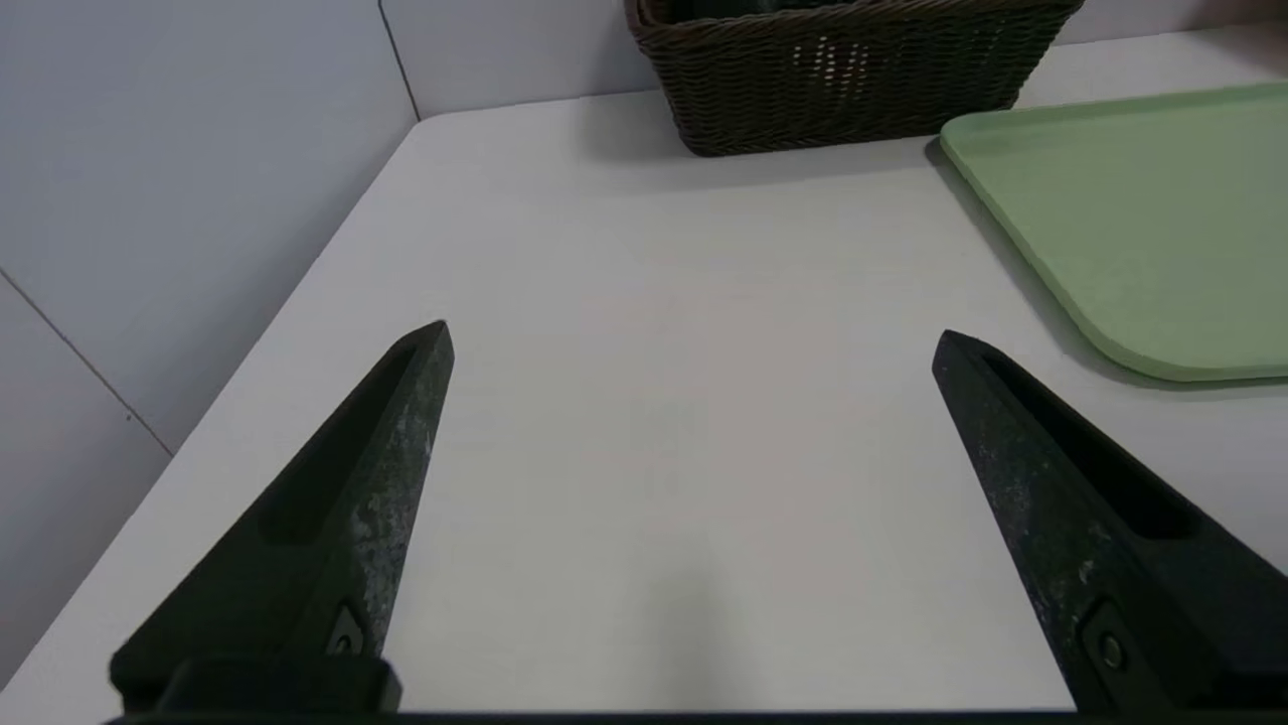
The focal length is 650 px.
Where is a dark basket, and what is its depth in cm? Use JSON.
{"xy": [844, 82], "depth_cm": 42.5}
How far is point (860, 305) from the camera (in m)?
0.327
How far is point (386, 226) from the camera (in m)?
0.461
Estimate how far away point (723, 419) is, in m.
0.281
